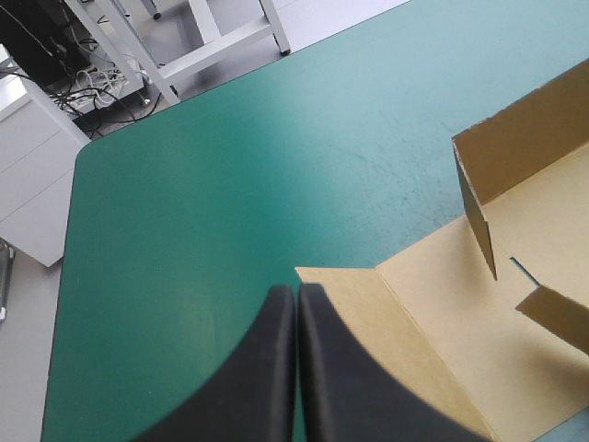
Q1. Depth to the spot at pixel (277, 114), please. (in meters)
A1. 0.535

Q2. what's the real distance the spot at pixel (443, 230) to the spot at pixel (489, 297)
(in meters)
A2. 0.067

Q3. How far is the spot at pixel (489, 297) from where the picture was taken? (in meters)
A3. 0.342

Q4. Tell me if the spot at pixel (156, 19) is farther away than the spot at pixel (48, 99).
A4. yes

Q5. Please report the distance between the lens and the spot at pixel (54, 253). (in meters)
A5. 1.289

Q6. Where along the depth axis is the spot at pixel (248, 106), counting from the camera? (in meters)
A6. 0.560

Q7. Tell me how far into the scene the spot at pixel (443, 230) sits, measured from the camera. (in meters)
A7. 0.385

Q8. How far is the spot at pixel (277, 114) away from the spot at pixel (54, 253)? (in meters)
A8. 1.026

